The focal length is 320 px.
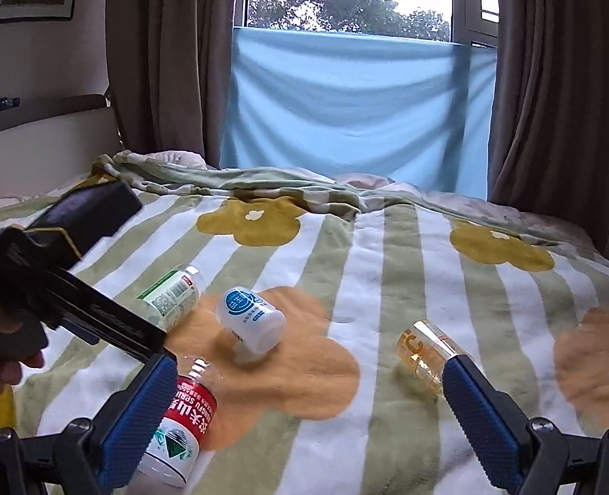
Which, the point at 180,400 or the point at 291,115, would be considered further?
the point at 291,115

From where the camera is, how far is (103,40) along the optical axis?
0.990 meters

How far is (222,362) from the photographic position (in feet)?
1.135

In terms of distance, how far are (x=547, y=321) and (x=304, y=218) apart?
51.2cm

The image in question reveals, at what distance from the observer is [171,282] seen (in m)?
0.392

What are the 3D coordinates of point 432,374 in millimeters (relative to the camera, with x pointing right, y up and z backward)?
(135, -133, -294)

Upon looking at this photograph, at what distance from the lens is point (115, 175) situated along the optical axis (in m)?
0.792

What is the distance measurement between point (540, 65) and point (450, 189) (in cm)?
61.3

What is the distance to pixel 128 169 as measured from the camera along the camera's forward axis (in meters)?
0.808

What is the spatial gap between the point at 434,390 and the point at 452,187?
1.013m

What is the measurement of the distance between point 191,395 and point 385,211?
56.7 cm

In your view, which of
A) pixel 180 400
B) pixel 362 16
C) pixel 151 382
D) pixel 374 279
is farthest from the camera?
pixel 362 16

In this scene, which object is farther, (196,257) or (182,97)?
(182,97)

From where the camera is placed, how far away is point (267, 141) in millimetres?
1156

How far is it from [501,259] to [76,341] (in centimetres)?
72.5

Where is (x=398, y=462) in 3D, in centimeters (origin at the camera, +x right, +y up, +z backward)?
(8.6, -19.5, -23.0)

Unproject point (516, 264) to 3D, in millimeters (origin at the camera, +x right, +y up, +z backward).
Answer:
(403, -26, -502)

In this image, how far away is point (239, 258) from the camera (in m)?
0.549

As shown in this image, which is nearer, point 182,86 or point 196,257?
point 196,257

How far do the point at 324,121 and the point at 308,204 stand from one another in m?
0.537

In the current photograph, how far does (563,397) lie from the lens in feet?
0.848

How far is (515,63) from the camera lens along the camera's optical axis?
70.3 cm

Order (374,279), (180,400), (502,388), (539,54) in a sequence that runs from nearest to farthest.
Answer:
(180,400) → (502,388) → (374,279) → (539,54)
